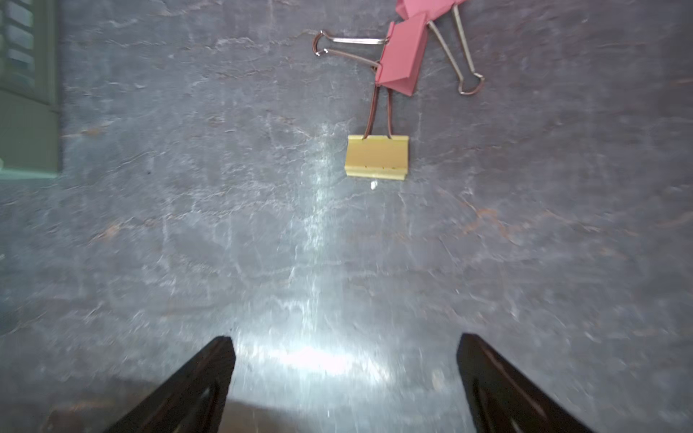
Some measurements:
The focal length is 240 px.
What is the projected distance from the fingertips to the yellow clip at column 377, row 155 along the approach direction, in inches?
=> about 5.3 in
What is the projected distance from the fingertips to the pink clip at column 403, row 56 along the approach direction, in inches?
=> about 6.5 in
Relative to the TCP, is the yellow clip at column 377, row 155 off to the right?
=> yes
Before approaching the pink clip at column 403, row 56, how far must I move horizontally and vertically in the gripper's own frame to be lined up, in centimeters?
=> right by 4.7 cm; up by 10.6 cm
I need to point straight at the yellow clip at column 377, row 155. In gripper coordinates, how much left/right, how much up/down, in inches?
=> right by 1.1 in; up by 1.5 in
